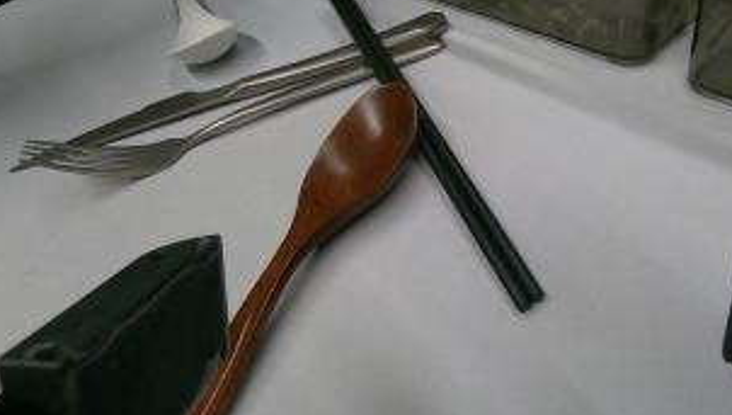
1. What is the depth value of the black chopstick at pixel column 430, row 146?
Approximately 198 mm
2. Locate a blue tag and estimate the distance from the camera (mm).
Not in view
